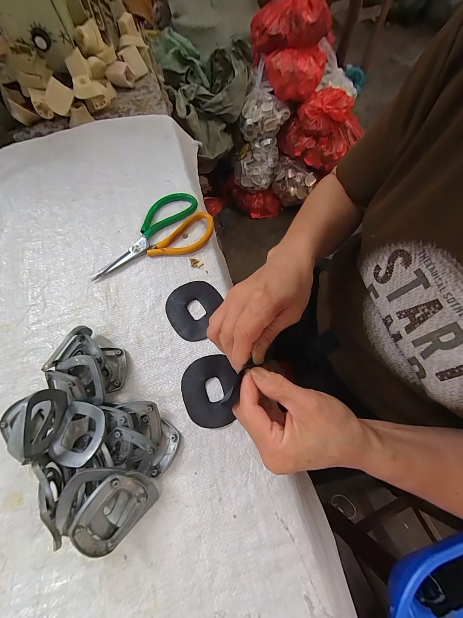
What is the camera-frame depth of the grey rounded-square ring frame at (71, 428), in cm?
26.3
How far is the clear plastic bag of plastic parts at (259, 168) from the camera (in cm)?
111.0
